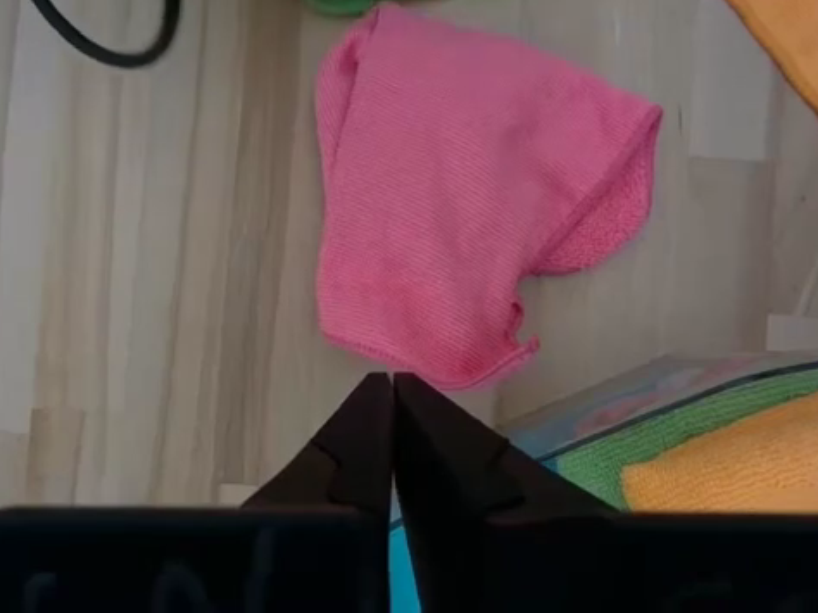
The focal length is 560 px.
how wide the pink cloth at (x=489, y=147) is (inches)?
5.7 in
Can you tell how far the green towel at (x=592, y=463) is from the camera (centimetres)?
19.8 cm
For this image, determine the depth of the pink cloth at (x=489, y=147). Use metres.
0.246 m
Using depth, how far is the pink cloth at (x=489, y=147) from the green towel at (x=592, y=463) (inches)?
5.4 in
